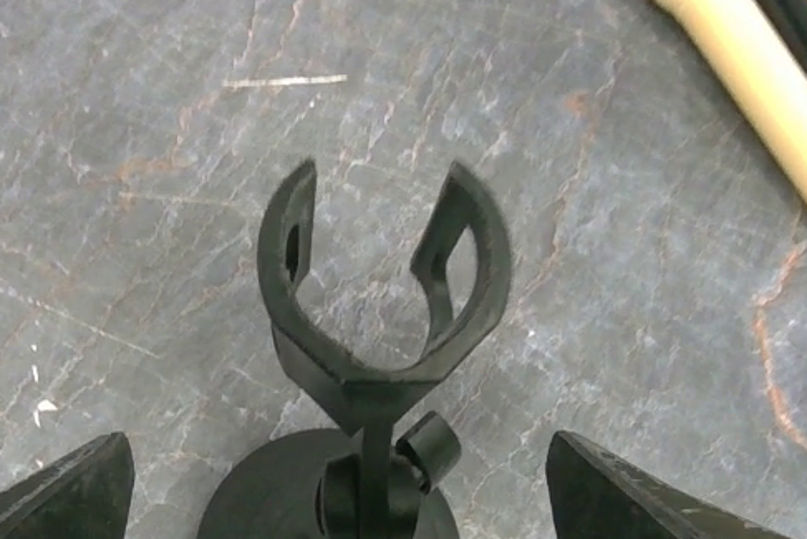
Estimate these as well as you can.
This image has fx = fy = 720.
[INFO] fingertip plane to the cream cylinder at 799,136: 10.2 inches
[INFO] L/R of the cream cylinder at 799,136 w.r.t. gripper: Right
